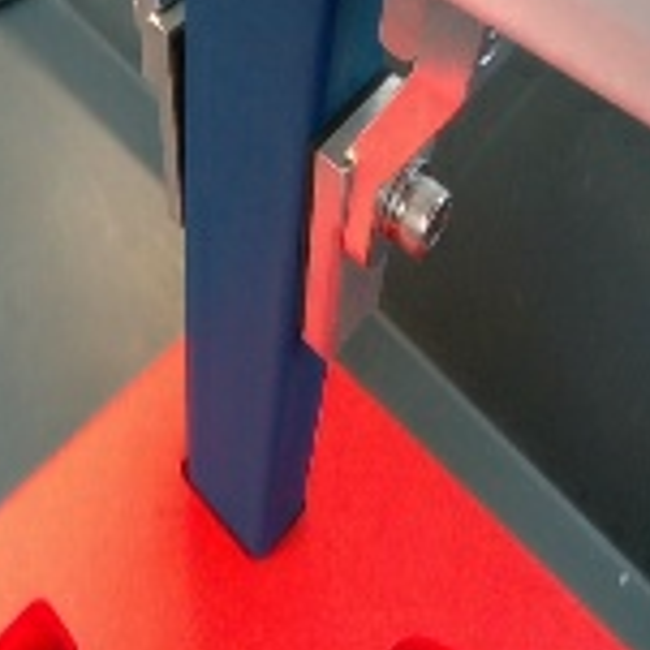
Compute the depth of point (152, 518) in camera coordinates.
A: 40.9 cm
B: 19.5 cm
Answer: B
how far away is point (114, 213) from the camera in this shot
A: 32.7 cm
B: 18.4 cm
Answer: A
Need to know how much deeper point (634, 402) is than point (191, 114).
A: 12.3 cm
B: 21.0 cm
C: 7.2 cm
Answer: A
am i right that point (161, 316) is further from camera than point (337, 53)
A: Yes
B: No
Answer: A
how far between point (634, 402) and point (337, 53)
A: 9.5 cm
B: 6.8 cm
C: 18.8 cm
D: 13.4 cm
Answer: C
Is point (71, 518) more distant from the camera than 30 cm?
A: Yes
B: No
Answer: B
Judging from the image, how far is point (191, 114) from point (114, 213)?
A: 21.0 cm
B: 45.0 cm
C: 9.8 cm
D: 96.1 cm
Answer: A
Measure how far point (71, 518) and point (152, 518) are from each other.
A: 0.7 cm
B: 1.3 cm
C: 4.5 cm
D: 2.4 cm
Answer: D
